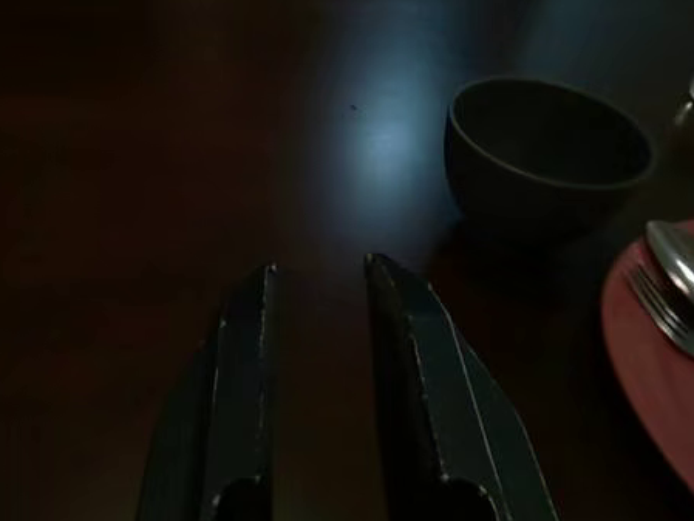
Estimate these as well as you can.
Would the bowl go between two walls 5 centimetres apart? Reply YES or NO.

NO

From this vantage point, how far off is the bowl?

about 34.4 centimetres

